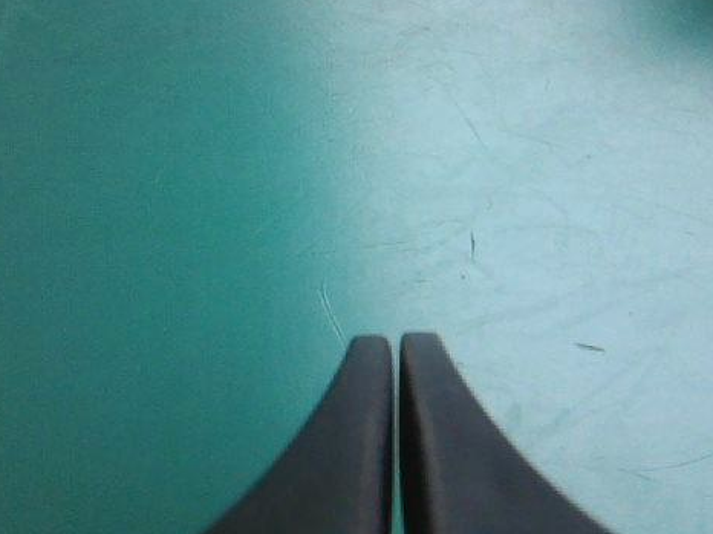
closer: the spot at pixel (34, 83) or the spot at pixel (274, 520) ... spot at pixel (274, 520)
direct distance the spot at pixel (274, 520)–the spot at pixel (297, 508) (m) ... 0.003
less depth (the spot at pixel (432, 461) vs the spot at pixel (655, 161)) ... spot at pixel (432, 461)
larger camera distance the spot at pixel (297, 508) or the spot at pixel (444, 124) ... spot at pixel (444, 124)
